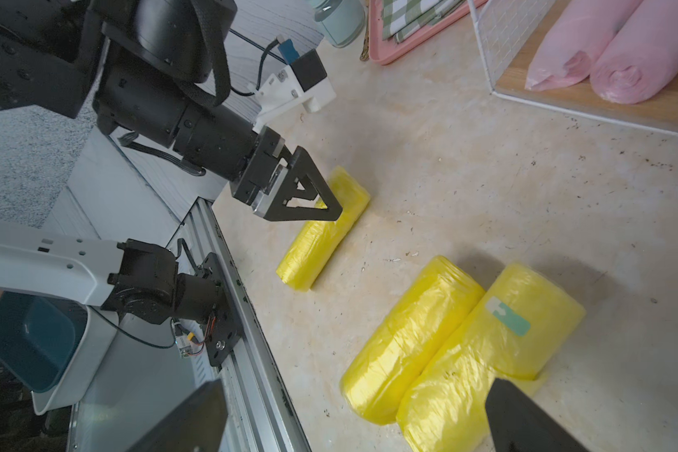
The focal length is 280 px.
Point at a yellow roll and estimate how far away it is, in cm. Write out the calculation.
Pixel: (430, 310)
Opposite edges: (357, 413), (459, 269)
Size in pixels = sqrt((459 - 357)**2 + (413 - 269)**2) = 176 px
True size ~ 13.1 cm
Depth = focal length * true size / size in pixels = 280 * 13.1 / 176 = 20.8 cm
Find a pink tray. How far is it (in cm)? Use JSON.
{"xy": [384, 50], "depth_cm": 42.3}
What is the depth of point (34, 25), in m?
0.158
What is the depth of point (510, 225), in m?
0.238
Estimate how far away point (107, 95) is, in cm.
19.4
